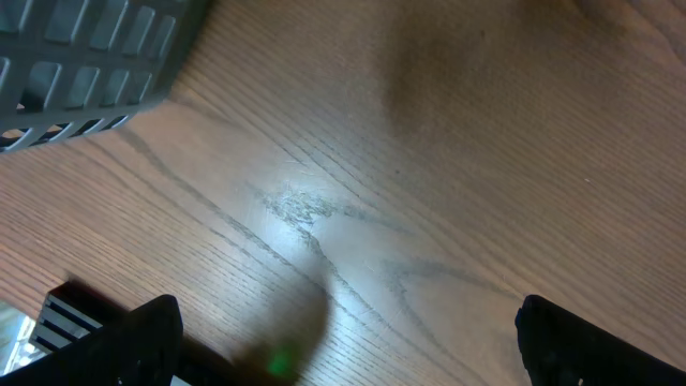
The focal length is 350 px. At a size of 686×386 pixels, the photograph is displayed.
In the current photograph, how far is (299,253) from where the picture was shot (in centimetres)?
27.5

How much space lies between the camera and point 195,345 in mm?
305

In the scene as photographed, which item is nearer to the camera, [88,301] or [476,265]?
[476,265]

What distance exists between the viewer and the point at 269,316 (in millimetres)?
291

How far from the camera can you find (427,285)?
0.891 feet

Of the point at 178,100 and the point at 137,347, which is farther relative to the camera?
the point at 178,100

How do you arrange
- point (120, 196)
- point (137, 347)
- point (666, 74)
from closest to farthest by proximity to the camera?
1. point (137, 347)
2. point (666, 74)
3. point (120, 196)

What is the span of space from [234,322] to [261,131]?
163 millimetres

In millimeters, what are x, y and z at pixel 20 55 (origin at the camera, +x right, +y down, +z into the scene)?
(-122, -52, 130)

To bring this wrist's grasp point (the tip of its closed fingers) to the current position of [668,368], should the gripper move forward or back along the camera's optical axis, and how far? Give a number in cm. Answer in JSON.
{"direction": "back", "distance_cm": 3.7}

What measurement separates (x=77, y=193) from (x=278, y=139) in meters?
0.177

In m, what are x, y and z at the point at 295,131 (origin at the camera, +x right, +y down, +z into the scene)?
(-0.036, -0.046, 0.254)

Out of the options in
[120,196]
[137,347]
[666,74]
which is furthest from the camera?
[120,196]

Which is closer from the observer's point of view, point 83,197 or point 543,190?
point 543,190

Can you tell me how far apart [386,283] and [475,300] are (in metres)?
0.070

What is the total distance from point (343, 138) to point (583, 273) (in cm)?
20.5

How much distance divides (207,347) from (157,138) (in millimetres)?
183

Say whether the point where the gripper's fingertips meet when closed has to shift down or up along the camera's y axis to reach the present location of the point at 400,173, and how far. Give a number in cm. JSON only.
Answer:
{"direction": "up", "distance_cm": 4.9}

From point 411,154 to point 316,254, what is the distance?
0.346ft

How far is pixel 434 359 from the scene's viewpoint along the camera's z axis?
28.5cm

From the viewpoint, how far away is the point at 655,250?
0.248 metres

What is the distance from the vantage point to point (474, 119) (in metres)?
0.240

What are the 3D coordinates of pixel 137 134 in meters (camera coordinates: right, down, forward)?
(-0.160, -0.046, 0.266)

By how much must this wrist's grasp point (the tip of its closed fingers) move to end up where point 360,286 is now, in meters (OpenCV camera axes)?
(0.013, 0.040, 0.181)

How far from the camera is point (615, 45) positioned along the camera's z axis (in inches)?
8.72

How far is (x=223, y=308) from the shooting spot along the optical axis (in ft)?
0.962

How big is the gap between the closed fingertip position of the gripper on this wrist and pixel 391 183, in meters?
0.169
